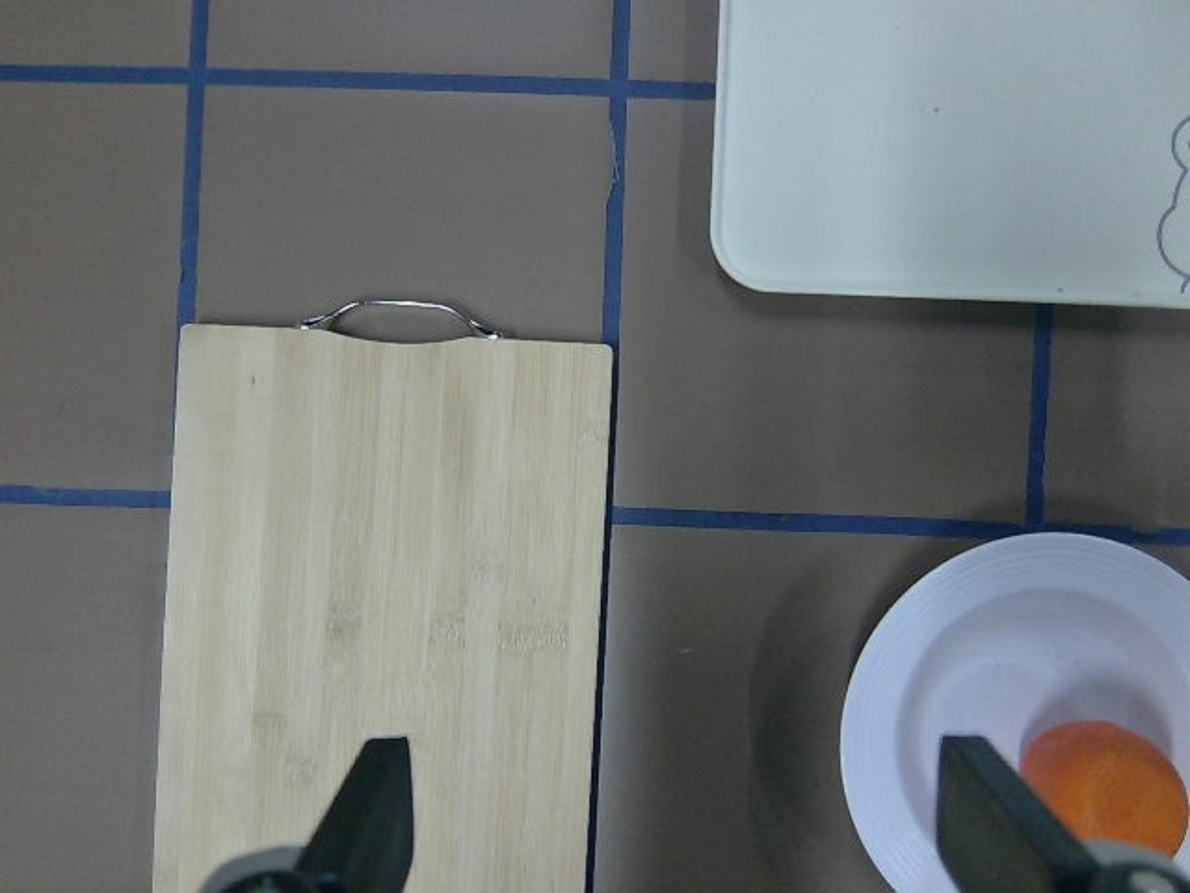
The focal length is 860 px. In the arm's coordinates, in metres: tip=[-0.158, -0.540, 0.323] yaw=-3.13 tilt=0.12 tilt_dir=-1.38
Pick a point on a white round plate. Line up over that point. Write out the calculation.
White round plate: pixel (1038, 631)
Where the gripper would land: (635, 558)
Gap right in the image ≈ 0.220 m
Gap up in the image ≈ -0.042 m
Image right, in the arm's axes = (cos(yaw), sin(yaw)) = (cos(-3.13), sin(-3.13)) = (-1.000, -0.012)
Image up, in the arm's axes = (-sin(yaw), cos(yaw)) = (0.012, -1.000)
Move = gap right × image right + gap up × image up = 0.220 × (-1.000, -0.012) + (-0.042) × (0.012, -1.000) = (-0.221, 0.039) m
New position = tip + move = (-0.158, -0.540) + (-0.221, 0.039) = (-0.379, -0.501) m
Length of the move = √((-0.221)² + 0.039²) = 0.224 m
Lined up before moving (within 0.02 m)? 0.224 ≥ 0.02, so no
